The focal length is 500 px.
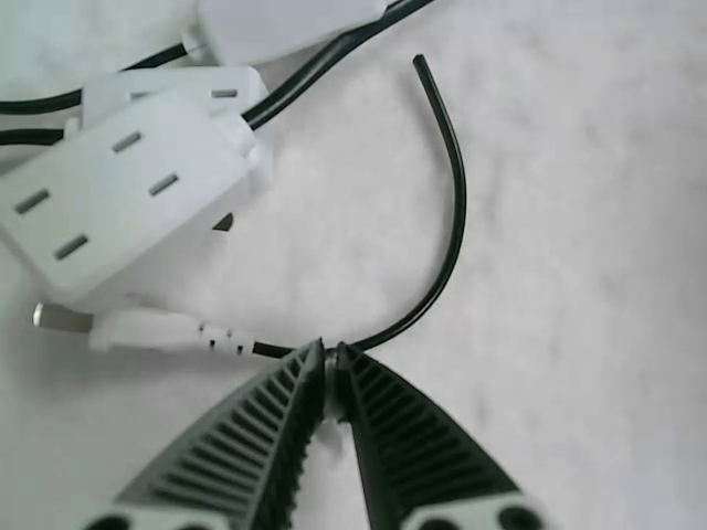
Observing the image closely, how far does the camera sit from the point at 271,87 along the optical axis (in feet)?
0.520

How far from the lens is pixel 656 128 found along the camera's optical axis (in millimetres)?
156

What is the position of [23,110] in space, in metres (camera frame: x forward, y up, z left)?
(0.150, 0.044, 0.095)

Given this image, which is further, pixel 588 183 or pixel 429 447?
pixel 588 183

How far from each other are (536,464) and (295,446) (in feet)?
0.263

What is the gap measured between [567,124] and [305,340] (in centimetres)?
10.5

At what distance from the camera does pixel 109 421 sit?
0.143 m

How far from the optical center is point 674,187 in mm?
154

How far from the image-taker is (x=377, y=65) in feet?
0.521

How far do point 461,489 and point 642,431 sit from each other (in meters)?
0.092

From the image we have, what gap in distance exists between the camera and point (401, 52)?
15.9 cm

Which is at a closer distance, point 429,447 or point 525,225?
point 429,447

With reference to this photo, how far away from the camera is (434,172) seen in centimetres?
15.3

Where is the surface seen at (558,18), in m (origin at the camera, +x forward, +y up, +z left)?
(0.162, 0.078, -0.069)

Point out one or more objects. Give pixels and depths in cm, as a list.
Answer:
- white two-prong plug (155, 330): 13.5 cm
- white outlet block (116, 194): 10.6 cm

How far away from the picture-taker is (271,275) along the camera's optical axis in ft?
0.494

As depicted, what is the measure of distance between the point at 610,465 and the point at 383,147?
11.4cm

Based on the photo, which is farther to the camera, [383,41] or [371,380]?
[383,41]
